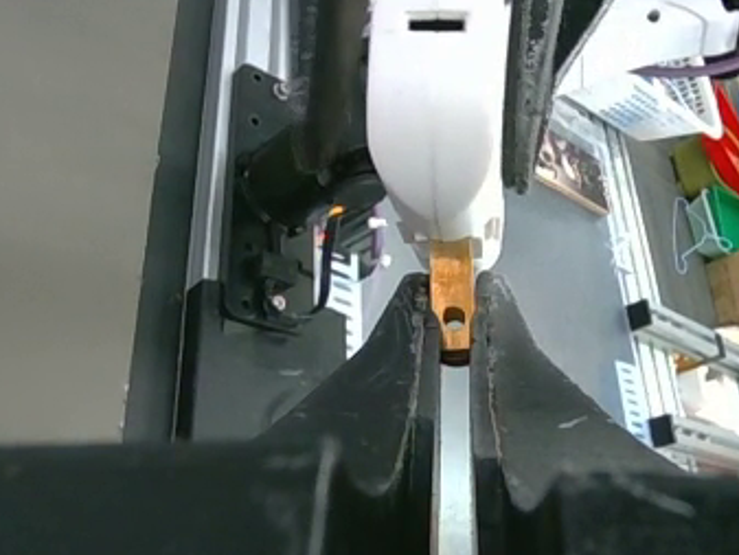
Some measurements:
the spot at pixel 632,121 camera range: 106 centimetres.
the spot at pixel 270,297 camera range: 56 centimetres.
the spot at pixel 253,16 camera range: 67 centimetres.
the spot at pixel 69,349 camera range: 47 centimetres.
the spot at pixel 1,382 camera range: 44 centimetres.
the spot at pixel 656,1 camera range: 45 centimetres.
